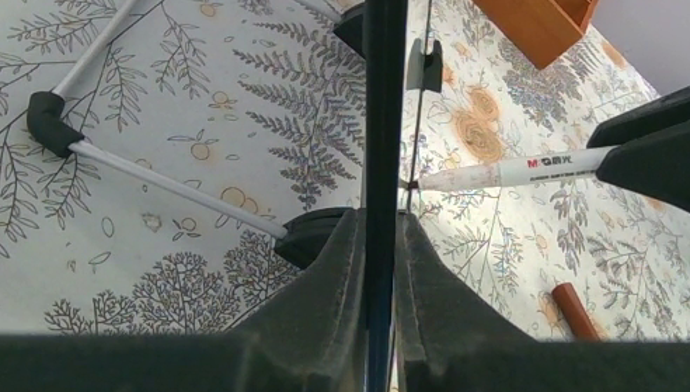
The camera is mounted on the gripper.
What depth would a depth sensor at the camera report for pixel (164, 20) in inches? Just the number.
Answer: 11.6
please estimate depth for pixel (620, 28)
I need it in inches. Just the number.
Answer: 28.8
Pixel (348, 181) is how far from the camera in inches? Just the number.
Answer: 12.2
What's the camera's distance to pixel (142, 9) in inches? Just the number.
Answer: 11.5
